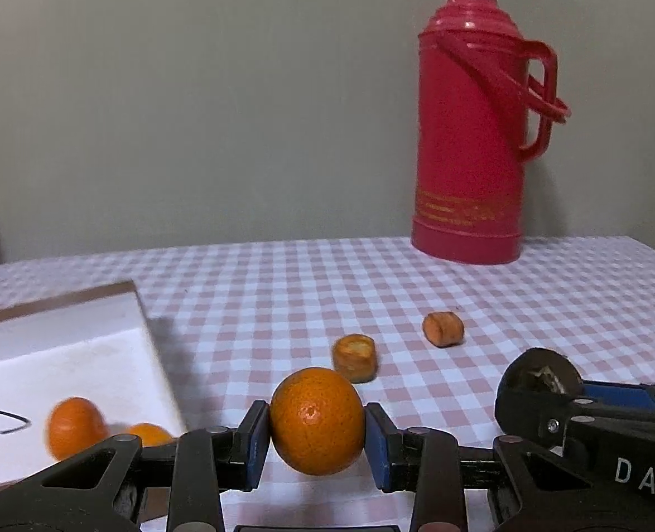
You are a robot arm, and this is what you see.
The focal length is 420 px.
The 3D distance between pixel (603,15) and pixel (425,21) comes to 14in.
Along the viewing axis, pixel (484,14) lies beyond pixel (217,457) by 12in.
The distance from the camera to pixel (628,246) is 23in.
